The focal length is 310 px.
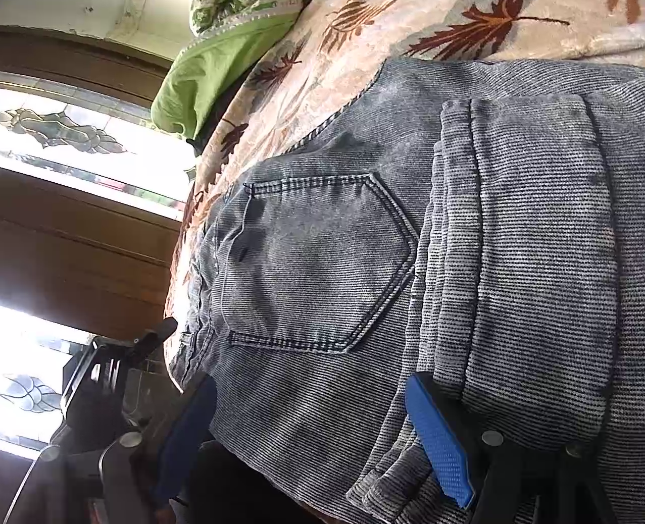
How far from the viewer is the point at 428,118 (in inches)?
5.63

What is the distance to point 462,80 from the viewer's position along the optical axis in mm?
126

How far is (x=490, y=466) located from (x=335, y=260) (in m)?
0.122

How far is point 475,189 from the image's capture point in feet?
0.337

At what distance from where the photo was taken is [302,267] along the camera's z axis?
17.3 cm

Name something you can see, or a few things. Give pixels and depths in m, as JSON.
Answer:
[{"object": "jeans", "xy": [479, 239], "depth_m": 0.099}, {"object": "back pocket", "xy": [317, 264], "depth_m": 0.168}]

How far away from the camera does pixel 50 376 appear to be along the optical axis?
637 mm

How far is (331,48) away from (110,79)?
97.5 cm

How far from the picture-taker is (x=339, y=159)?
18.6 centimetres

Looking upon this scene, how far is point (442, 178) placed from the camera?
4.75 inches

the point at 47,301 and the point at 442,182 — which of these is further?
the point at 47,301

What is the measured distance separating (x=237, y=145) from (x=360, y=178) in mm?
392

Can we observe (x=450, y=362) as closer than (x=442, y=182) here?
Yes

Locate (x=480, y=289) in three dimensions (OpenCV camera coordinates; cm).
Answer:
(5.3, 0.8, 9.5)

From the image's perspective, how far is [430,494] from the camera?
0.242 ft

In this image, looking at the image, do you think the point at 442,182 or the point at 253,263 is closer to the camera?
the point at 442,182

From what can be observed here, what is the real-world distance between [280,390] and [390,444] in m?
0.073

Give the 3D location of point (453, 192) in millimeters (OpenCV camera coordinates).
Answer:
(50, -27, 110)
